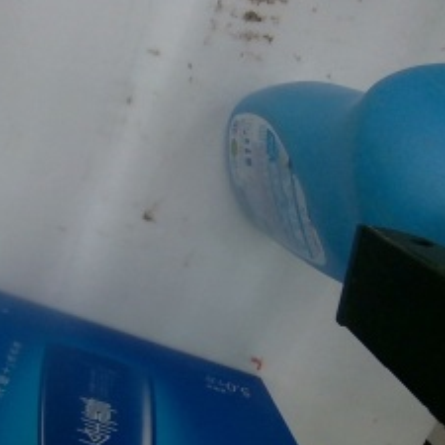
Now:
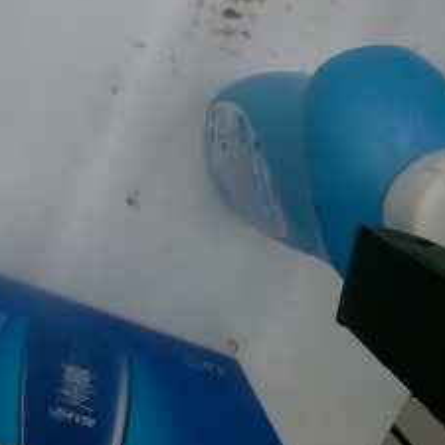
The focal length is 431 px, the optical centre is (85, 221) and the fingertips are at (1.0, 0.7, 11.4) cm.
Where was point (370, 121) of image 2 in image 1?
[436, 154]
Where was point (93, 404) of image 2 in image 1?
[117, 444]
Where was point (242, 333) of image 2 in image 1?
[266, 352]
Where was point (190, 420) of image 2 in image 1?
out of view
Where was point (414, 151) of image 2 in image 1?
out of view
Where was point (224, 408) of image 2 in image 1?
[252, 437]
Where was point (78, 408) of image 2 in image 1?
out of view
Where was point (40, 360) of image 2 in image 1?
[59, 395]
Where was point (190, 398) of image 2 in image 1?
[217, 428]
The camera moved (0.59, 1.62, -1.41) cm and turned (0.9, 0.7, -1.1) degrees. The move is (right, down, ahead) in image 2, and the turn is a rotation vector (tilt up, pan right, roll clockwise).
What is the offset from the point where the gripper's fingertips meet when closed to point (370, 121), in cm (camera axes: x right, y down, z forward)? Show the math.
Match in image 1: (436, 154)
Lens distortion: small
Without the rotation = (436, 154) rotated by (-0.9, -0.7, 1.1) degrees = (428, 168)
Disparity in x = 428 − 370 = 58 px
Pixels from centre = 428 − 85 = 343 px
Depth = (focal length × move right − pixels from centre × move ahead) ÷ disparity = (431 × 0.59 − 343 × (-1.41)) ÷ 58 = (254.29 − (-483.63)) ÷ 58 = 737.92 ÷ 58 = 12.7 cm
Right of the camera = (x − centre x) × depth ÷ focal length = (370 − 85) × 12.7 ÷ 431 = 8.4 cm
Down from the camera = (y − centre y) × depth ÷ focal length = (121 − 221) × 12.7 ÷ 431 = -2.9 cm
Offset = (right, down, depth) − fingertips = (8.4, -2.9, 12.7) − (1.0, 0.7, 11.4) = (7.4, -3.6, 1.3) cm
Would the fingertips close on that exact spot? no
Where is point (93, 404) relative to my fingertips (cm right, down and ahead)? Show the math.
Match in image 1: (117, 444)
Lens distortion: small
Without the rotation = (117, 444) rotated by (-0.9, -0.7, 1.1) degrees = (108, 453)
Disparity in y = 453 − 404 = 49 px
Pixels from centre = 453 − 221 = 232 px
Depth = (focal length × move down − pixels from centre × move ahead) ÷ disparity = (431 × 1.62 − 232 × (-1.41)) ÷ 49 = (698.22 − (-327.12)) ÷ 49 = 1025.34 ÷ 49 = 20.9 cm
Right of the camera = (x − centre x) × depth ÷ focal length = (93 − 85) × 20.9 ÷ 431 = 0.4 cm
Down from the camera = (y − centre y) × depth ÷ focal length = (404 − 221) × 20.9 ÷ 431 = 8.9 cm
Offset = (right, down, depth) − fingertips = (0.4, 8.9, 20.9) − (1.0, 0.7, 11.4) = (-0.6, 8.2, 9.5) cm
Would the fingertips close on that exact spot? no
